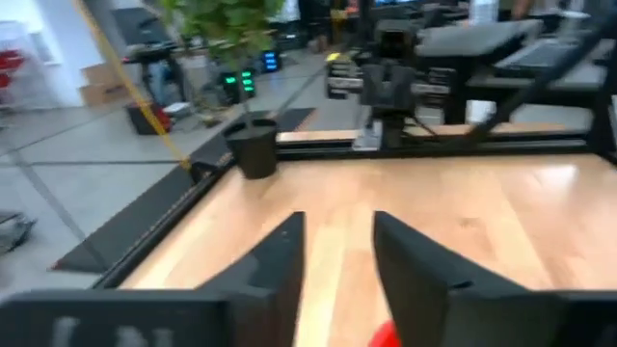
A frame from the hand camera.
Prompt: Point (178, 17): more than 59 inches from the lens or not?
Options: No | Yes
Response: No

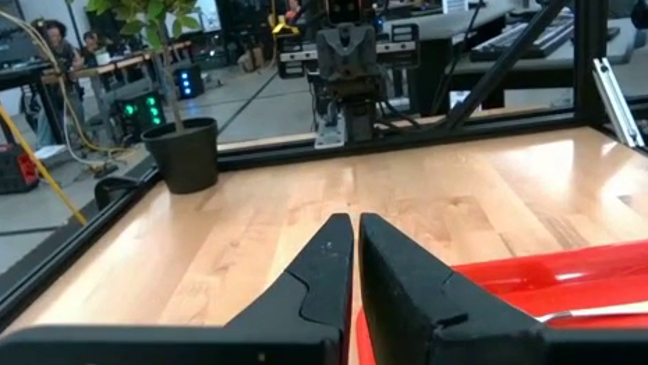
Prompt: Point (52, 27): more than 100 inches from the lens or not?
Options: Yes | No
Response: Yes

